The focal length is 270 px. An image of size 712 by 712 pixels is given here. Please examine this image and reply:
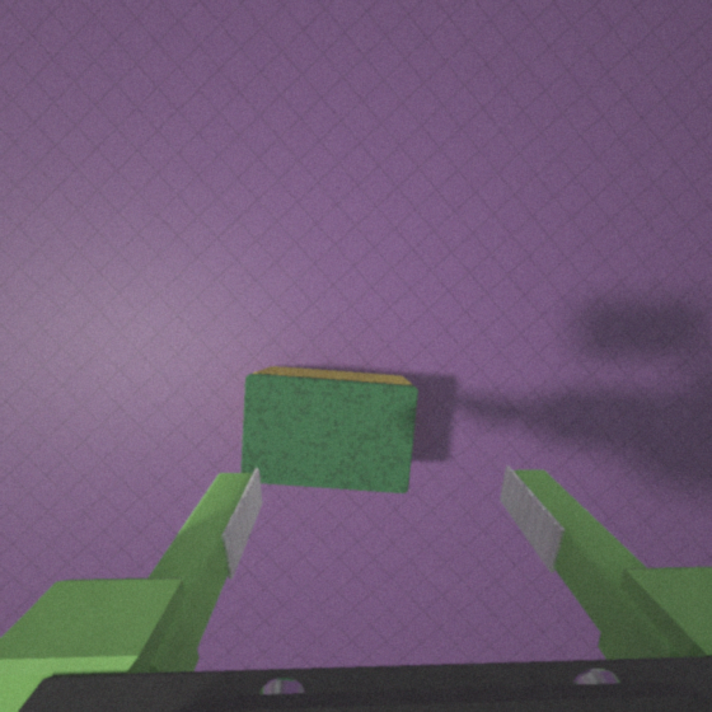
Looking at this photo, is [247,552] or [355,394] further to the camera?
[247,552]

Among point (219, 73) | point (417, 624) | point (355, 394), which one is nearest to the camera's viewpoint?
point (355, 394)

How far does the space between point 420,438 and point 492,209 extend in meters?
0.162

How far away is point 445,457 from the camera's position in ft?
0.619

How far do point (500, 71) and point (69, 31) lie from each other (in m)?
0.272

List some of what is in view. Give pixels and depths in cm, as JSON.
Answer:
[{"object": "sponge", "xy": [329, 429], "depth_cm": 14.5}]

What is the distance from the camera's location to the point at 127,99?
0.555 ft

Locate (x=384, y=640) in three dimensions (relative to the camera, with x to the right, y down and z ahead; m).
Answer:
(0.021, 0.213, 0.199)

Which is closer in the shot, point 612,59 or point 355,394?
point 355,394

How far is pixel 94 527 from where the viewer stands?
0.624 feet

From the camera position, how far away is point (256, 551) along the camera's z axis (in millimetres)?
193

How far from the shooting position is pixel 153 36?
16.7 cm

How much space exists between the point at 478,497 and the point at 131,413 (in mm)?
252

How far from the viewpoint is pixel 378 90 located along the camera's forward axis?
170mm

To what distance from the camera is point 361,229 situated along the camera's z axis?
0.177 meters

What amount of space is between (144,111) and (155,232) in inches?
2.95

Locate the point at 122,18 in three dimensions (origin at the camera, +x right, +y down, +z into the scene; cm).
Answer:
(-14.5, -21.0, 16.6)

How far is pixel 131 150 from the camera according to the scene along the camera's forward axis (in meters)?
0.172
